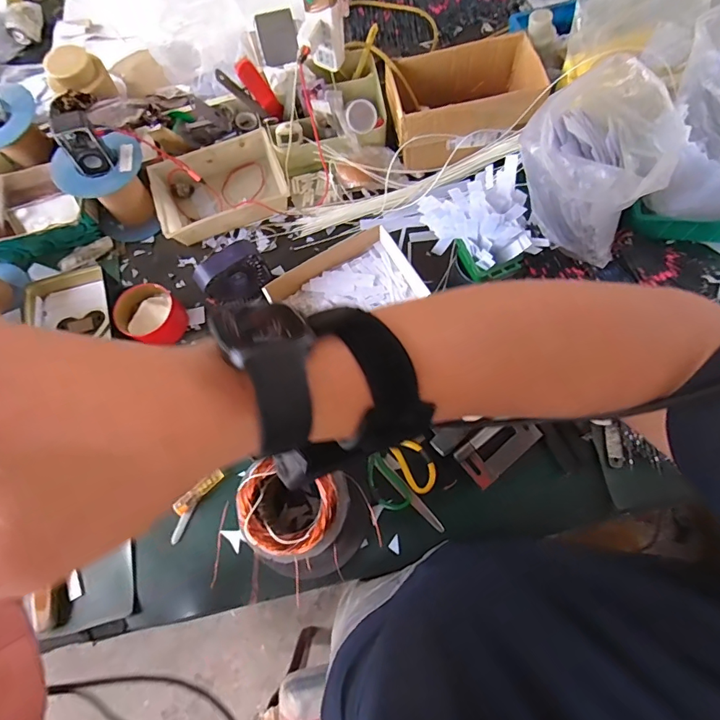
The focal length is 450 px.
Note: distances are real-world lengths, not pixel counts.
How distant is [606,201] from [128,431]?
29.17 inches

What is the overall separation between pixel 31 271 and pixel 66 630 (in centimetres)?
65.1

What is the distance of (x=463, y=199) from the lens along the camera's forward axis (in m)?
0.646

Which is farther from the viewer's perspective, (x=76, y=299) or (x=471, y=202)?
(x=76, y=299)

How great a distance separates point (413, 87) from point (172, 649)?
1628 millimetres

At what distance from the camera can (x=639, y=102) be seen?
65.1cm

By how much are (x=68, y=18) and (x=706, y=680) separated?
1.586m

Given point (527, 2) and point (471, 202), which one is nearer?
point (471, 202)

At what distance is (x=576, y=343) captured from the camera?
23.9 cm

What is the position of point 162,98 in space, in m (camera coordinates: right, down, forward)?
(-0.440, -0.585, 1.009)

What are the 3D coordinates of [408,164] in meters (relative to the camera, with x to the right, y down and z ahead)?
(0.099, -0.393, 0.894)

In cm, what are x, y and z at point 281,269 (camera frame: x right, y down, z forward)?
(-15.0, -17.5, 87.2)

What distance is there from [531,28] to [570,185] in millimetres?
463

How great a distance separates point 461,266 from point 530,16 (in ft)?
1.864

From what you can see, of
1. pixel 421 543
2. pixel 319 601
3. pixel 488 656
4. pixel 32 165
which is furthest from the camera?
pixel 319 601

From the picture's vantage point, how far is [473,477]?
724mm

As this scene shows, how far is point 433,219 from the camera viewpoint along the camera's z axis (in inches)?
27.64

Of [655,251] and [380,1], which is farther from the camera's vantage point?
[380,1]

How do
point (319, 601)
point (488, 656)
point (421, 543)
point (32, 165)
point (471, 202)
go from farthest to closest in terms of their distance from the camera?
point (319, 601) > point (32, 165) > point (421, 543) > point (471, 202) > point (488, 656)

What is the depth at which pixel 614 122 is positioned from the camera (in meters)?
0.695

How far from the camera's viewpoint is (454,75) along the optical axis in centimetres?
85.7

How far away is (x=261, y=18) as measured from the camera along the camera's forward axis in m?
0.881

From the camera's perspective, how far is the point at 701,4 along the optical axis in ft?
2.276
